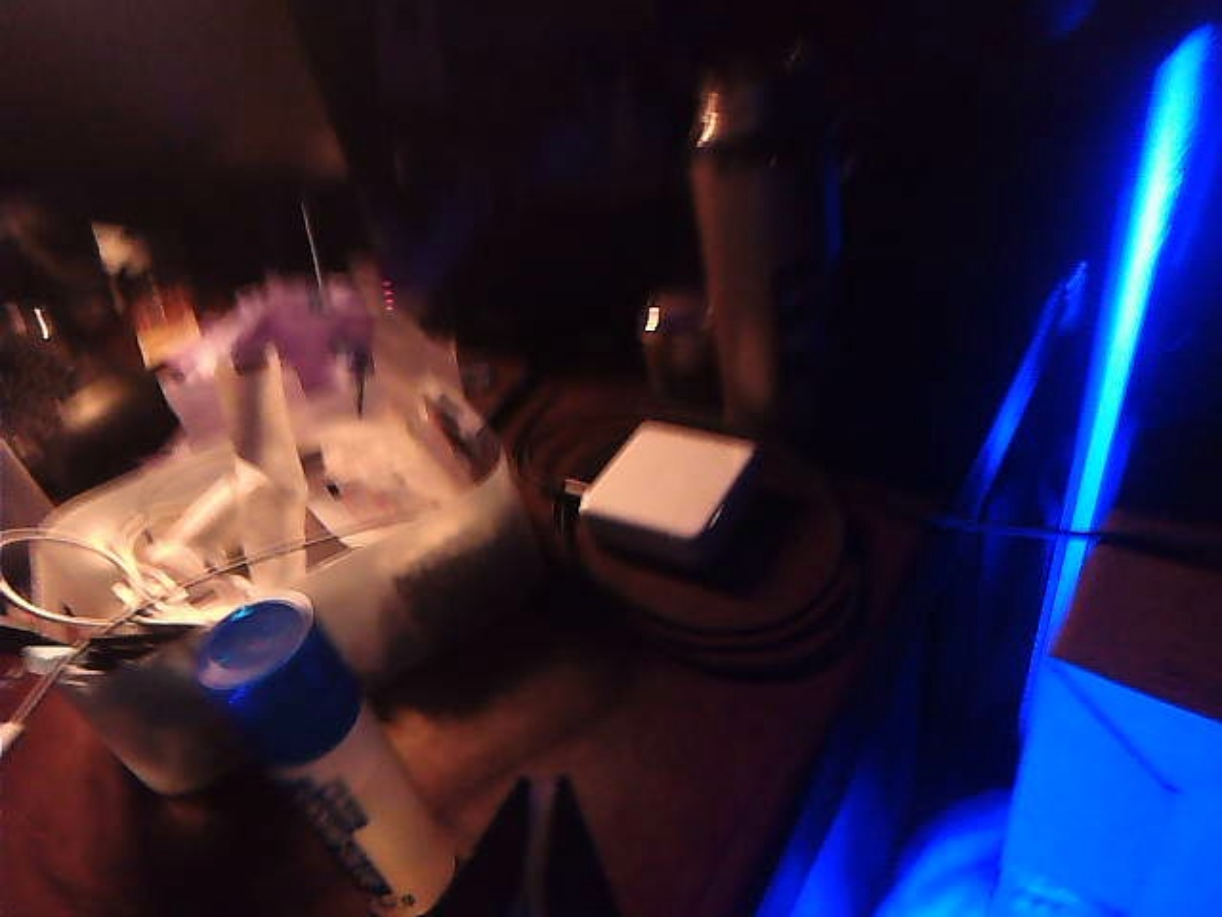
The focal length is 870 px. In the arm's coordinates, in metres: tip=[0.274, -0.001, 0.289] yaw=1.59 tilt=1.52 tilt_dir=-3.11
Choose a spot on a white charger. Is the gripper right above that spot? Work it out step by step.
White charger: at (669, 497)
Spot straight below the gripper: below the image
Error right in the image ≈ -0.011 m
Error up in the image ≈ 0.318 m
Image right, in the arm's axes = (cos(yaw), sin(yaw)) = (cos(1.59), sin(1.59)) = (-0.019, 1.000)
Image up, in the arm's axes = (-sin(yaw), cos(yaw)) = (-1.000, -0.019)
Move = error right × image right + error up × image up = -0.011 × (-0.019, 1.000) + 0.318 × (-1.000, -0.019) = (-0.318, -0.017) m
Target = tip + move = (0.274, -0.001) + (-0.318, -0.017) = (-0.044, -0.018) m
Length of the move = √((-0.318)² + (-0.017)²) = 0.318 m
Lined up (within 0.02 m)? 0.318 ≥ 0.02, so no
